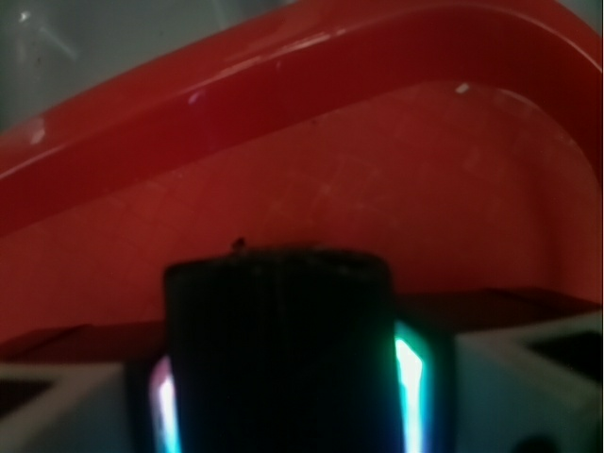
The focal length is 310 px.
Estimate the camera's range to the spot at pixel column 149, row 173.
I'd say 76 millimeters.
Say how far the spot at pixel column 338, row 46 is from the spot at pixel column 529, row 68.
About 44 millimeters, straight-line.
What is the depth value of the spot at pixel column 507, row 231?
Approximately 68 millimeters.
